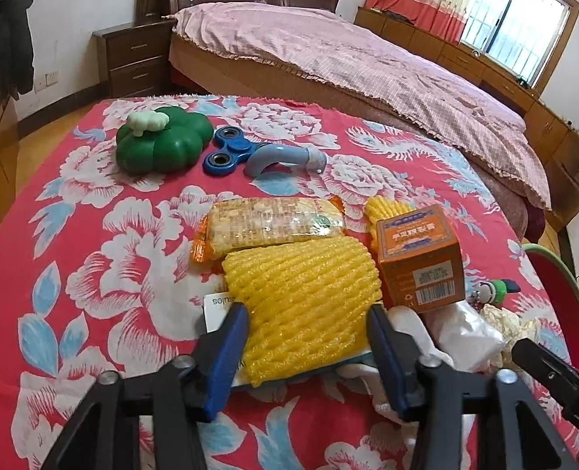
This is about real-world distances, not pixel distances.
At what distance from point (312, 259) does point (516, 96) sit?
3.149m

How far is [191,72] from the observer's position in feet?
3.899

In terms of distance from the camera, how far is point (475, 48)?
6.780ft

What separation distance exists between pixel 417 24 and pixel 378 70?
2.544 metres

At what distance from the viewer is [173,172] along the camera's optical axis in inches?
8.31

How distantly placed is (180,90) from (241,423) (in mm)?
1716

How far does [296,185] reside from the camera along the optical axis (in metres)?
0.229

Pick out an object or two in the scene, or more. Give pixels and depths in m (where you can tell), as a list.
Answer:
- yellow foam net (302, 290)
- green pumpkin toy (161, 146): 0.197 m
- snack packet (269, 226): 0.168 m
- grey pipe elbow (285, 160): 0.225 m
- blue spinner (230, 153): 0.230 m

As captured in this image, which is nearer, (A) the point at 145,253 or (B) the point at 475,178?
(A) the point at 145,253

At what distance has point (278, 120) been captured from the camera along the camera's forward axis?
0.301 m

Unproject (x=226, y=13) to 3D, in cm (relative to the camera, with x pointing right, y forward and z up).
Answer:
(-39.9, 117.2, 130.3)

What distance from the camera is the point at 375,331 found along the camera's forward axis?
0.099 metres

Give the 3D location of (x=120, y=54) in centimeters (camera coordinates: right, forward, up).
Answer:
(-95.1, 102.4, 98.6)

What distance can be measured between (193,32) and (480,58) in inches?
111.13

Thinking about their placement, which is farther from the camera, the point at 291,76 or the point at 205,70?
the point at 205,70

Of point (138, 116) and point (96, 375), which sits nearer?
point (96, 375)

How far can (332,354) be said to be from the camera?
0.375 feet

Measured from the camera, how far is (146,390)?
6.6 cm
